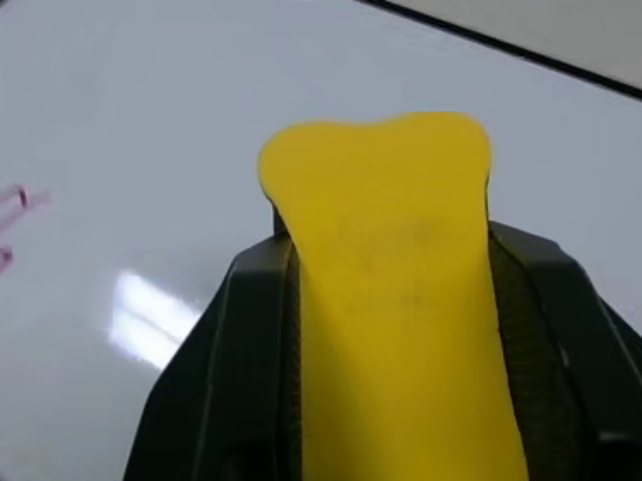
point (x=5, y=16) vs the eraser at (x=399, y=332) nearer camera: the eraser at (x=399, y=332)
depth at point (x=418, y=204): 3.9 inches
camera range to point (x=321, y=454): 3.4 inches
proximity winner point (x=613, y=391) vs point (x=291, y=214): point (x=613, y=391)
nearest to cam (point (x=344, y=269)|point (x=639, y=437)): point (x=639, y=437)
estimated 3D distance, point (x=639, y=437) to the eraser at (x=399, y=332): 1.3 inches
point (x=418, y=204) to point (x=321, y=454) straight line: 1.4 inches
